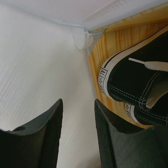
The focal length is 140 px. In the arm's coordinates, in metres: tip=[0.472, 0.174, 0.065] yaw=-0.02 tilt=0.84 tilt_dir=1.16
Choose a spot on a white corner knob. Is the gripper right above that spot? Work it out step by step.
White corner knob: pixel (81, 38)
Where the gripper would land: (64, 94)
Gap right in the picture ≈ 0.020 m
Gap up in the picture ≈ 0.075 m
Picture right, in the arm's axes = (cos(yaw), sin(yaw)) = (cos(-0.02), sin(-0.02)) = (1.000, -0.020)
Picture up, in the arm's axes = (-sin(yaw), cos(yaw)) = (0.020, 1.000)
Move = gap right * picture right + gap up * picture up = 0.020 * (1.000, -0.020) + 0.075 * (0.020, 1.000) = (0.022, 0.075) m
Goal = tip + move = (0.472, 0.174) + (0.022, 0.075) = (0.494, 0.249) m
Length of the move = sqrt(0.022^2 + 0.075^2) = 0.078 m
Lined up (within 0.02 m)? 0.078 >= 0.02, so no
